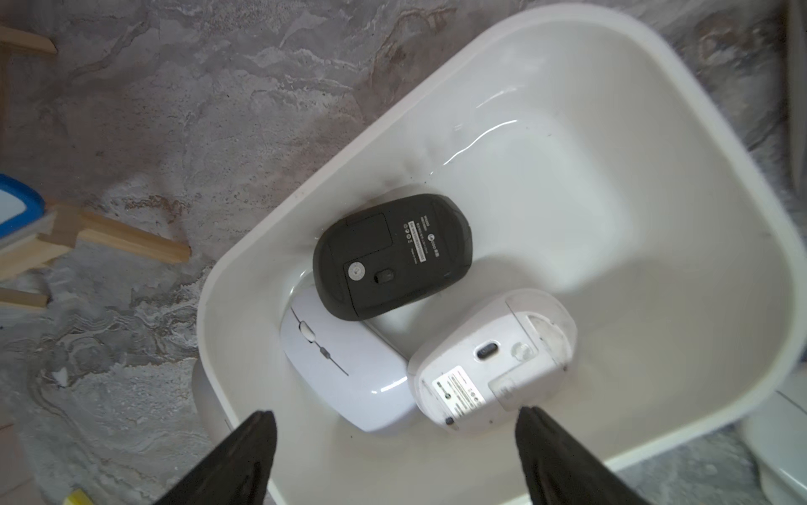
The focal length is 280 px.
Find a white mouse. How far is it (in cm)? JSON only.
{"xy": [349, 365], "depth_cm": 18.0}
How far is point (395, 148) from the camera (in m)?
0.15
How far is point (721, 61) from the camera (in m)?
0.14
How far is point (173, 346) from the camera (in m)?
0.24
